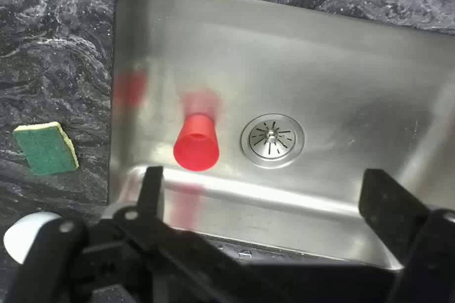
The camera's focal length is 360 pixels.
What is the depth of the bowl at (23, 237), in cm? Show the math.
Real size ≈ 9.5 cm
Opposite edges: (9, 254), (42, 211)
Apparent size = √((42 − 9)² + (254 − 211)²) = 54 px
Depth = focal length × real size ÷ apparent size = 360 × 9.5 ÷ 54 = 63.3 cm
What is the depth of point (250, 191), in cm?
71.9
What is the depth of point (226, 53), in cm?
59.3
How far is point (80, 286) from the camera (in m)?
0.110
